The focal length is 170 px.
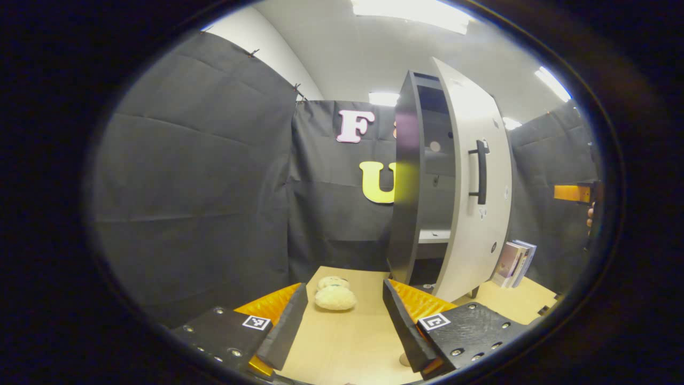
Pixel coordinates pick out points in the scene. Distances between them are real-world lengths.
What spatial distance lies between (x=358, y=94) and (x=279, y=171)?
10.235 ft

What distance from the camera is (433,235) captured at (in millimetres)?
488

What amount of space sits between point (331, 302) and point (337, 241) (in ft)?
1.905

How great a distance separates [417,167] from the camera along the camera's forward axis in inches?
18.22

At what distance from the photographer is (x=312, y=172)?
1132 millimetres

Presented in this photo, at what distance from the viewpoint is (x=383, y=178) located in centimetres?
120.6

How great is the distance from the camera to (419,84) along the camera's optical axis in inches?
18.13

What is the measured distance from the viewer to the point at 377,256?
1.021 meters

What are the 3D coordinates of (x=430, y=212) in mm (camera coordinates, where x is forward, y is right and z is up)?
(726, 421, -99)

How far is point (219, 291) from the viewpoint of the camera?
50.8 cm

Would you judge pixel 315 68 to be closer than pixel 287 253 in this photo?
No

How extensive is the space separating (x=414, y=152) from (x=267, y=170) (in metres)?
0.809

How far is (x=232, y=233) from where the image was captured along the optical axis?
2.184 ft

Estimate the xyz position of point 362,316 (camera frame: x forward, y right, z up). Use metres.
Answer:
(0.455, 0.075, -0.491)

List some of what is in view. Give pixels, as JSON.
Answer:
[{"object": "table", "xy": [342, 347]}]

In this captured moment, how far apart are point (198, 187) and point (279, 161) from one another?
0.611 meters

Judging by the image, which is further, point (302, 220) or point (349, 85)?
point (349, 85)

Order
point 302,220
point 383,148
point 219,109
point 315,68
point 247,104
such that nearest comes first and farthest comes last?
point 219,109
point 247,104
point 302,220
point 383,148
point 315,68
